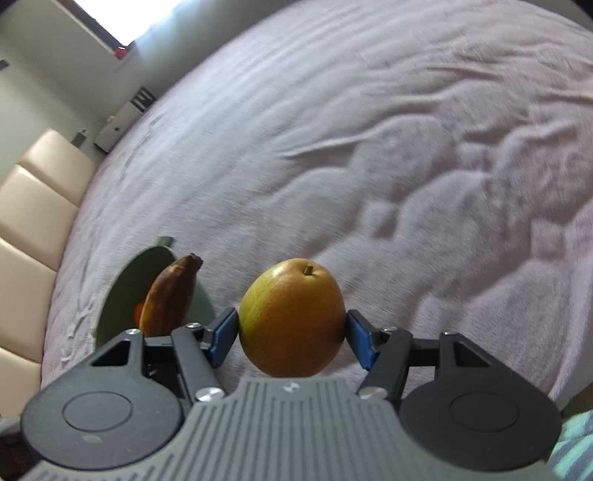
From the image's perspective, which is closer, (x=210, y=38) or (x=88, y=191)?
(x=88, y=191)

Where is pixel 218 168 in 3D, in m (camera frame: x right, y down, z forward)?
(-0.130, -0.142, 0.465)

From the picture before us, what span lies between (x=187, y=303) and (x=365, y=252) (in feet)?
0.520

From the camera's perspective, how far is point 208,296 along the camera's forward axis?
1.086 ft

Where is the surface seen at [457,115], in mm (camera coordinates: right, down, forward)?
(189, -153, 251)

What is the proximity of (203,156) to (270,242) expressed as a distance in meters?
0.327

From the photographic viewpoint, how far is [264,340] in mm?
119

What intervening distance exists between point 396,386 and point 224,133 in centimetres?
57.0

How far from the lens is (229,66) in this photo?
2.764 feet

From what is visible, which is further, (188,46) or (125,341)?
(188,46)

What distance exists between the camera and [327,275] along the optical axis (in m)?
0.128

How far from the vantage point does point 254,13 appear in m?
1.539

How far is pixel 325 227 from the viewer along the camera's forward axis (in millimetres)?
283

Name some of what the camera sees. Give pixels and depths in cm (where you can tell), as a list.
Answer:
- bowl (122, 296): 34.4 cm
- banana (169, 300): 17.6 cm
- beige padded headboard (33, 221)
- yellow-orange pear (292, 318): 11.7 cm

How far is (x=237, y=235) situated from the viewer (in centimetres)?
35.3

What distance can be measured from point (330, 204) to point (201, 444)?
0.271m

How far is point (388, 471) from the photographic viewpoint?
1.34 inches

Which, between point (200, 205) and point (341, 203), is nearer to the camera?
point (341, 203)
